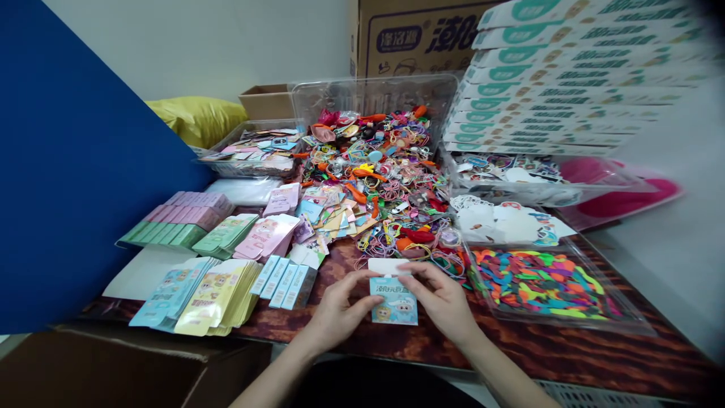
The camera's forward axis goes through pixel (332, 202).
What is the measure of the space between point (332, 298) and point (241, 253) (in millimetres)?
257

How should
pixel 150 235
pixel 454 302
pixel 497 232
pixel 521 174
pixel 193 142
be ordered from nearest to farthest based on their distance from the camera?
pixel 454 302, pixel 497 232, pixel 150 235, pixel 521 174, pixel 193 142

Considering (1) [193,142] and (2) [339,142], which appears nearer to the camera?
(2) [339,142]

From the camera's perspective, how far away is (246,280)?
13.70 inches

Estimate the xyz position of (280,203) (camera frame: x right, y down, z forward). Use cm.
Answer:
(-14.4, 0.5, 49.9)

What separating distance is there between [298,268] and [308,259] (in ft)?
0.241

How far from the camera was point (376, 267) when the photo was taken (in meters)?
0.287

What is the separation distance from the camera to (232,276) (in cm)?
34.3

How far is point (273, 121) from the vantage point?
2.710 ft

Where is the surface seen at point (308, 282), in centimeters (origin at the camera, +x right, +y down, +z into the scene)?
(-4.8, 21.2, 35.5)

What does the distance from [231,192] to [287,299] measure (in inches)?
18.73

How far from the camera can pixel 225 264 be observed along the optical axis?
0.380 meters

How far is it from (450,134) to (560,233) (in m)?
0.386

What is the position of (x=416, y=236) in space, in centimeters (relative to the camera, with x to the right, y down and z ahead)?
(18.2, 9.7, 38.7)

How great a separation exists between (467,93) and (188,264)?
0.806m

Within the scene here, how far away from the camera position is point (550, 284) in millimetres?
322

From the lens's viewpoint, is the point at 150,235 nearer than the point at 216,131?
Yes

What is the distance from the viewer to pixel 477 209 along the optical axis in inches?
16.62

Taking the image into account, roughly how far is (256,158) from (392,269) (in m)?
0.622

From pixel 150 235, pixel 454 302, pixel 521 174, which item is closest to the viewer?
pixel 454 302

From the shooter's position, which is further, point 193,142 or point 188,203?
point 193,142

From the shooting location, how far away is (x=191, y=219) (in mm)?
445

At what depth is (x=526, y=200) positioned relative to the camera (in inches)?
18.28
